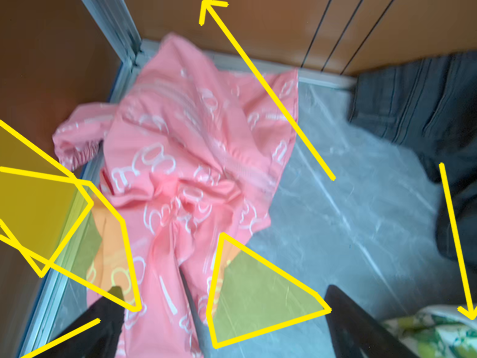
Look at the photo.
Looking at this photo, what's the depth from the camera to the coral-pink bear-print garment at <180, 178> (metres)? 0.244
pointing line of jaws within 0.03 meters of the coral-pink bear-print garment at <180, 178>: no
